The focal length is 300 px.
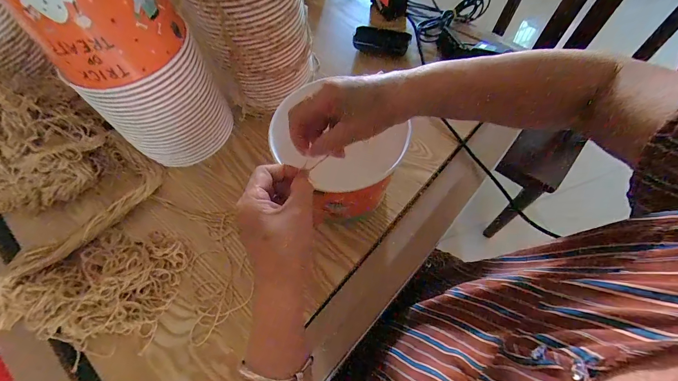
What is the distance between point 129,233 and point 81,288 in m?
0.09

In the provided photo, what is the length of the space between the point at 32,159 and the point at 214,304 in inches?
13.34

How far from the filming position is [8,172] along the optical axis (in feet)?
1.41

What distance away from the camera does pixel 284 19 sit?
16.61 inches

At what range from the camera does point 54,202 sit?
459 mm

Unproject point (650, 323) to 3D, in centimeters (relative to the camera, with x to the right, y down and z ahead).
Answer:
(18.0, 7.7, 17.6)

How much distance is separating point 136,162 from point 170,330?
0.27m

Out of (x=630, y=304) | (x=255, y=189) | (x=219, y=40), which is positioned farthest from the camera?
(x=219, y=40)

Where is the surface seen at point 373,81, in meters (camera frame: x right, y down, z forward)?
(0.032, -0.102, 0.285)

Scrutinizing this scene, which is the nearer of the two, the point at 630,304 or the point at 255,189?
the point at 630,304

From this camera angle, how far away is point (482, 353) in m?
0.28

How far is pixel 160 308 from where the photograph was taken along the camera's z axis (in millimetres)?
392

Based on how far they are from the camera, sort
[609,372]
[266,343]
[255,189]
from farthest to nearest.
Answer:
1. [266,343]
2. [255,189]
3. [609,372]

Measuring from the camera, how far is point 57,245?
416mm

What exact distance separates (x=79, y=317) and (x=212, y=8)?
0.41 meters

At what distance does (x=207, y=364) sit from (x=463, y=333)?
0.976ft

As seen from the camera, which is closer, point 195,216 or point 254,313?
point 254,313

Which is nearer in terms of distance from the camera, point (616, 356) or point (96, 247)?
point (616, 356)

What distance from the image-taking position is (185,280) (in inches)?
16.14

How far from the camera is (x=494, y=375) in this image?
0.24 m

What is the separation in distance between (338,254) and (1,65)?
2.067 feet

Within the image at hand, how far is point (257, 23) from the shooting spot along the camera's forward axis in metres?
0.40

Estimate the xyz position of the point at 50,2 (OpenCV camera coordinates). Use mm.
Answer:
(-267, -174, 281)
